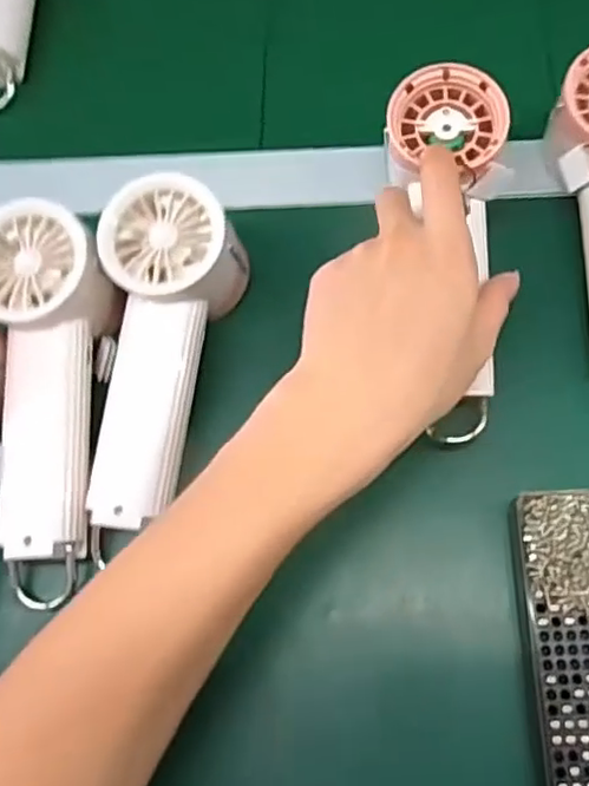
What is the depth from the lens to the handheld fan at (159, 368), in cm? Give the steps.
Opposite edges: (154, 172), (139, 531)
Physical size across the view ≈ 18.4 cm
Size in the image = √((154 − 139)² + (531 − 172)²) = 359 px
Focal length ≈ 720 px
Depth = focal length × physical size ÷ size in the image = 720 × 18.4 ÷ 359 = 36.9 cm
